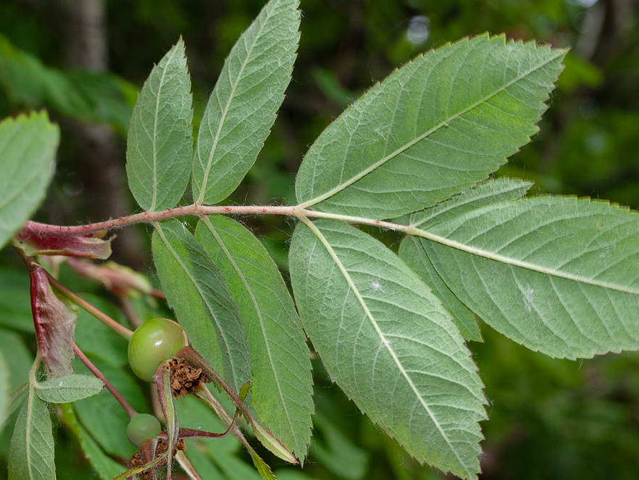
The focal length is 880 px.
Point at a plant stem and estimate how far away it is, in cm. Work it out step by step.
Location: (215, 210)
Endpoints: (25, 224), (415, 228)
Span in the image = sqrt((415 - 25)**2 + (228 - 224)**2) = 390 px
Actual span ~ 5.6 cm
Distance = focal length * actual span / span in the image = 880 * 5.6 / 390 = 12.6 cm
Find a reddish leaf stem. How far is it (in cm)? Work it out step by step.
Location: (90, 308)
Endpoints: (46, 276), (131, 337)
Span in the image = sqrt((131 - 46)**2 + (337 - 276)**2) = 105 px
Actual span ~ 1.5 cm
Distance = focal length * actual span / span in the image = 880 * 1.5 / 105 = 12.6 cm
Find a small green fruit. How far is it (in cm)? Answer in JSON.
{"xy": [154, 345], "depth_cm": 12.1}
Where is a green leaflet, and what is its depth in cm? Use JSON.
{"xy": [570, 274], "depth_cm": 12.2}
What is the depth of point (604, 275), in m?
0.12
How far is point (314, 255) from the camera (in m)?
0.13
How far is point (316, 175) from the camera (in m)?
0.13
